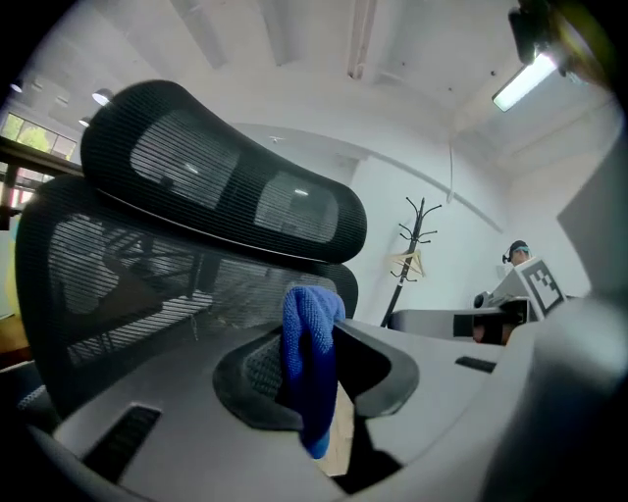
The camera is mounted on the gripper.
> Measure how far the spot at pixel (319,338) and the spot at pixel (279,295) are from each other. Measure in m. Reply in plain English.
Close to 0.142 m.
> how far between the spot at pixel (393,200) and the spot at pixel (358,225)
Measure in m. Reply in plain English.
The distance is about 1.373 m.
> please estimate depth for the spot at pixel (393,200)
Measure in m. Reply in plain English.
Roughly 1.311 m from the viewpoint.
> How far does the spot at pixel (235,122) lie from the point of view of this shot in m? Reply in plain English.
The camera is 1.368 m from the spot at pixel (235,122).
